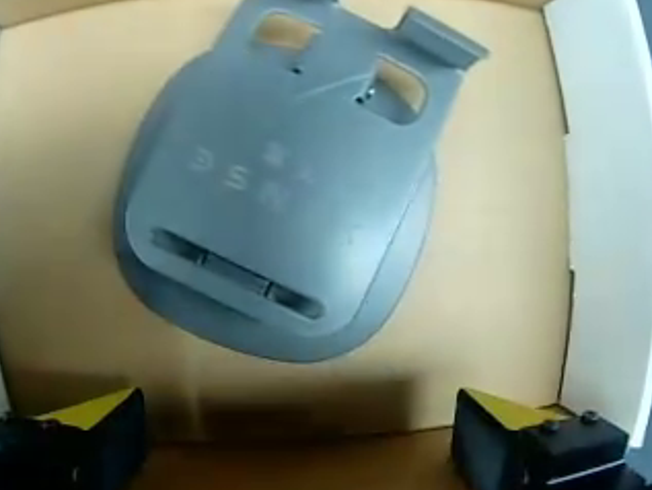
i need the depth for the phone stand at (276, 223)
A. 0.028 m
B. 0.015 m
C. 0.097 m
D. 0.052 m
C.
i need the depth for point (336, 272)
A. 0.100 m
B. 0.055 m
A.
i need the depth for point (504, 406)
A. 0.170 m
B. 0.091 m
B.
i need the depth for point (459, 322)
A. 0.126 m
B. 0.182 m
A.
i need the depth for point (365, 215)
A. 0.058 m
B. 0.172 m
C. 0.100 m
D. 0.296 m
C.
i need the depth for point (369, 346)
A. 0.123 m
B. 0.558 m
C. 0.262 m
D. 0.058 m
A.
